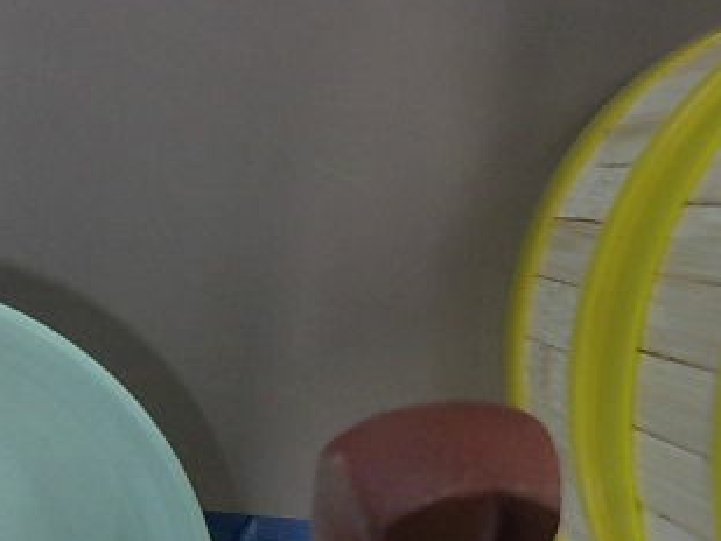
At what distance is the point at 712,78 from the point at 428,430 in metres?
0.16

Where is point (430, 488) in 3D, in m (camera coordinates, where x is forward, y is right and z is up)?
(0.155, 0.010, -0.031)

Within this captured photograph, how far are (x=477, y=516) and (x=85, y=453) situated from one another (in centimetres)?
17.5

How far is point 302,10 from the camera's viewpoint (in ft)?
1.03

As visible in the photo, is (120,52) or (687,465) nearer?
(687,465)

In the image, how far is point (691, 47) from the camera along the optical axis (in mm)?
330

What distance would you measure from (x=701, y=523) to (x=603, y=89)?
5.98 inches

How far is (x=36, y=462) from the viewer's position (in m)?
0.30

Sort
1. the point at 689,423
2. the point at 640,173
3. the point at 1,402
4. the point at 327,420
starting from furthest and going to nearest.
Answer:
the point at 327,420 → the point at 1,402 → the point at 640,173 → the point at 689,423

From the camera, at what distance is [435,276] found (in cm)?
32.7

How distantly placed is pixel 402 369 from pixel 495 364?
29 millimetres

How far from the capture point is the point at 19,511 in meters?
0.30

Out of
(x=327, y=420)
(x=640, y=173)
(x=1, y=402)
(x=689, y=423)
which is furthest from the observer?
(x=327, y=420)

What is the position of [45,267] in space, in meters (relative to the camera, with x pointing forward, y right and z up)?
(0.306, -0.089, 0.001)

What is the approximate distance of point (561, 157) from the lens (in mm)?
332

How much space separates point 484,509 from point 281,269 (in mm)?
173

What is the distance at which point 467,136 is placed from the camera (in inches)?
12.82

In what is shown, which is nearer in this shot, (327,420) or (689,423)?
(689,423)

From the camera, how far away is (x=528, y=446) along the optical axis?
0.16 m

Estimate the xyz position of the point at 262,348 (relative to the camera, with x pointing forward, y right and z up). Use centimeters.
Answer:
(31.9, -2.9, -2.3)

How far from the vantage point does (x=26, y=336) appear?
28.3 centimetres

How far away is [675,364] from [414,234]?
10.9cm

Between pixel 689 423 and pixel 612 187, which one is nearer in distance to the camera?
pixel 689 423
